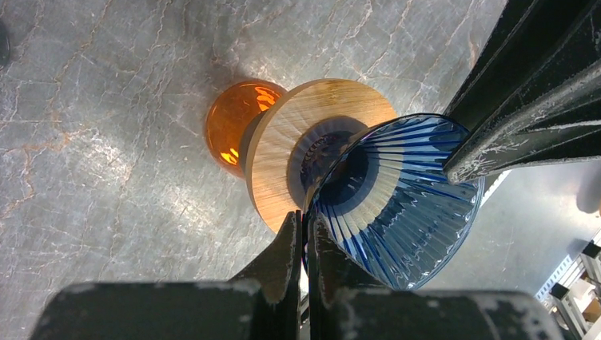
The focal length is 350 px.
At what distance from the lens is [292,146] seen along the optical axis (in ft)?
0.60

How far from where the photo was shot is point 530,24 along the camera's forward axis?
115mm

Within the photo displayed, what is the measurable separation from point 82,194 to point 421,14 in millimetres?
360

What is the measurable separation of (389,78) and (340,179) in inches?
8.04

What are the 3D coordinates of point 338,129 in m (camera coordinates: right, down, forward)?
(0.021, -0.022, 0.190)

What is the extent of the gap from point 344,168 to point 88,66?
200 mm

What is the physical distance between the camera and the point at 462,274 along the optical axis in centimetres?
54.0

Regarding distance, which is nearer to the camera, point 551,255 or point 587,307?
point 551,255

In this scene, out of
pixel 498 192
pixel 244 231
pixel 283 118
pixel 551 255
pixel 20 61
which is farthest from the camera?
pixel 551 255

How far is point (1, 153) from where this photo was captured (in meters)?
0.25

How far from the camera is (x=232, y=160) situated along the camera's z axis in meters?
0.30

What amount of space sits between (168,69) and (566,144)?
10.32 inches

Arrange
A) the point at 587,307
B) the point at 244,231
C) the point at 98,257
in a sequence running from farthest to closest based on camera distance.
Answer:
the point at 587,307
the point at 244,231
the point at 98,257

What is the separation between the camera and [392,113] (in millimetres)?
204

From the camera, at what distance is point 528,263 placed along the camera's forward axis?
622 millimetres

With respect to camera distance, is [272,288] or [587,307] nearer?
[272,288]

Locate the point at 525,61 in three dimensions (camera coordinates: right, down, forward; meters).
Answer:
(0.081, -0.039, 0.122)

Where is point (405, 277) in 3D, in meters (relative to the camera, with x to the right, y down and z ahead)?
(0.054, 0.055, 0.173)

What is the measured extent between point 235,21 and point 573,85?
247 millimetres

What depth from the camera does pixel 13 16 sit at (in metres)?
0.23

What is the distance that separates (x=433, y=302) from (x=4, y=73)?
0.987 feet

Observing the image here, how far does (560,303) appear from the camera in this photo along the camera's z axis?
27.49 inches

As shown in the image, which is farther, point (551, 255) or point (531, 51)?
point (551, 255)
